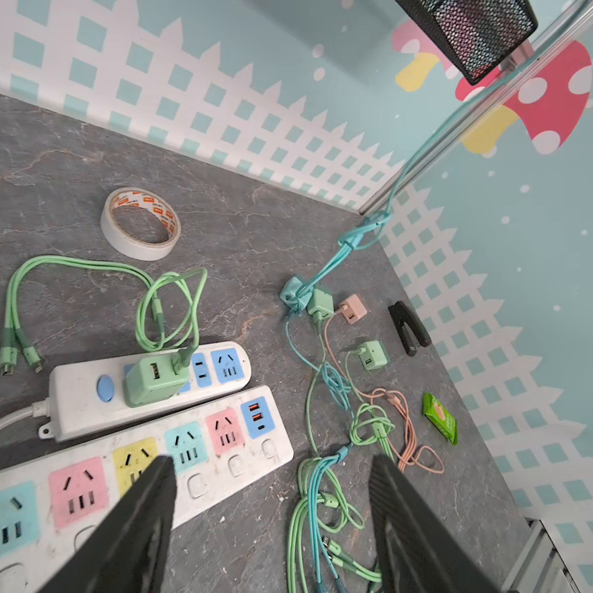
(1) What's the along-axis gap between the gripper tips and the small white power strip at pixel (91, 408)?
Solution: around 5.1 in
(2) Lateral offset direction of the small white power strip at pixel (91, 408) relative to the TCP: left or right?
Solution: left
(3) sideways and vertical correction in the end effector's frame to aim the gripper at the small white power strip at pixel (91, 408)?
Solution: left by 5.5 in, down by 4.3 in
